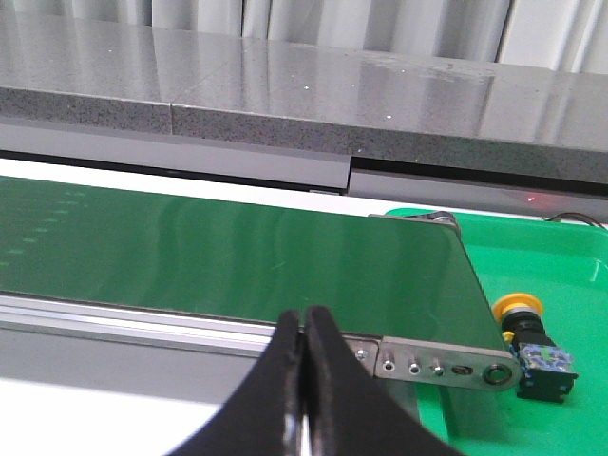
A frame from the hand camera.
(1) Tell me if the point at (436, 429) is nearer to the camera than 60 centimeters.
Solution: yes
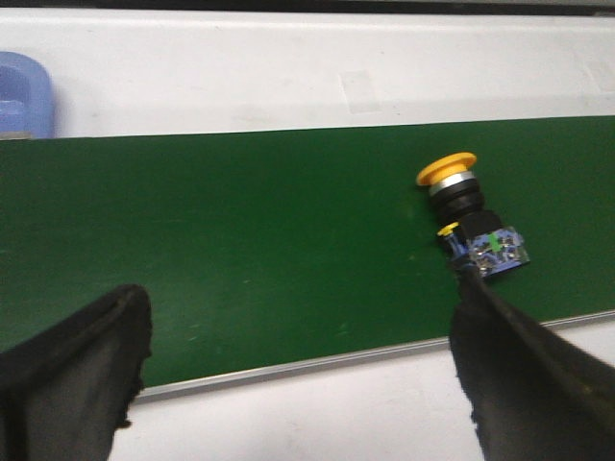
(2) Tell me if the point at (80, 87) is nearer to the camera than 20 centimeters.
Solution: no
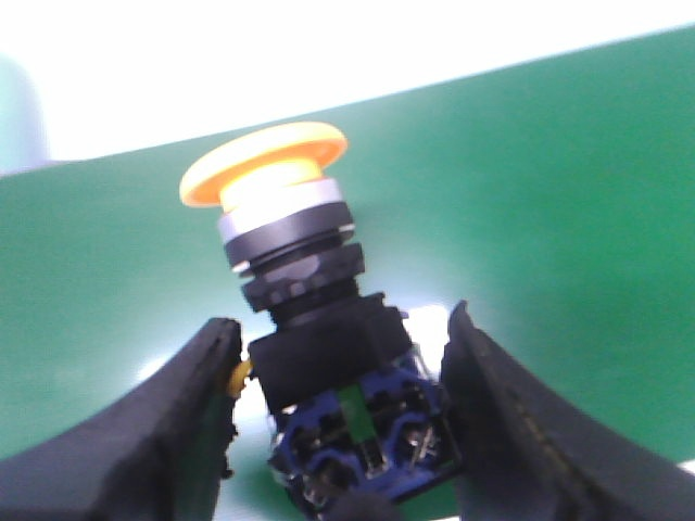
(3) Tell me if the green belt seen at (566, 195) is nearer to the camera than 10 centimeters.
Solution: no
